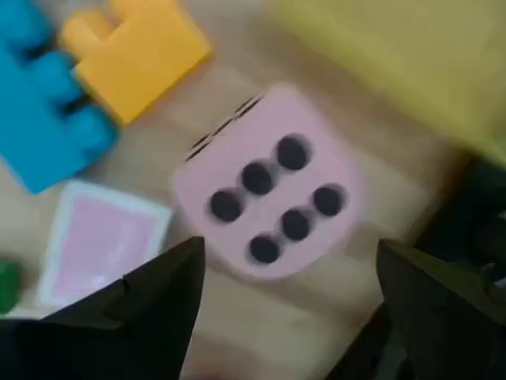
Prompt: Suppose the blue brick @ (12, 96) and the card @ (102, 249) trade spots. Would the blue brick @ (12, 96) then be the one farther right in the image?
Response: yes

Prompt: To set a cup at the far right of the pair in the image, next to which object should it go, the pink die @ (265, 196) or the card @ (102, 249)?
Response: the pink die

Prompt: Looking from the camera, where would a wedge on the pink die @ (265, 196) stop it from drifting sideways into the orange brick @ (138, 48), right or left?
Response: left

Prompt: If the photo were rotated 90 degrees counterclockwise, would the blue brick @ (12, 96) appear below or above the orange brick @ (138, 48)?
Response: below

